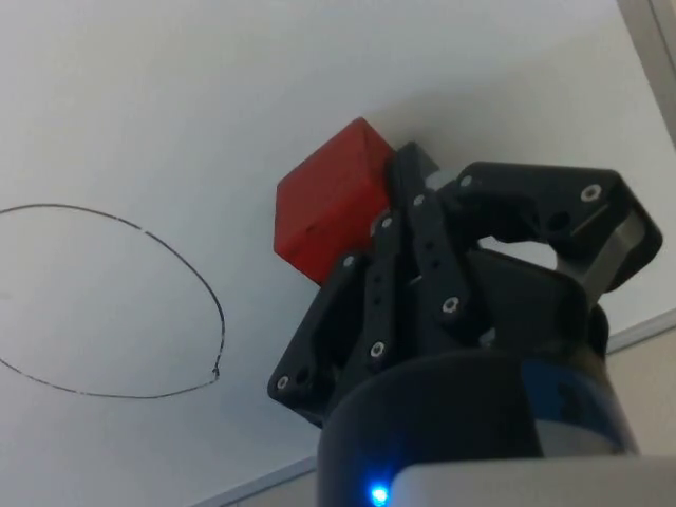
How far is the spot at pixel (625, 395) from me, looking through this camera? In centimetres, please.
~41.6 centimetres.

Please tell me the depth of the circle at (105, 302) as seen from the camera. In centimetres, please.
~33.4 centimetres.

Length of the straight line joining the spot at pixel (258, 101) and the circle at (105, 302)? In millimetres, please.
~143 millimetres.

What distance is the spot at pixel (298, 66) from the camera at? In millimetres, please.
~252 millimetres.

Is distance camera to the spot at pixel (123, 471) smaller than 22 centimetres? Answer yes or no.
No.

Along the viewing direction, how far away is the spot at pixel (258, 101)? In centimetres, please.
~26.1 centimetres.

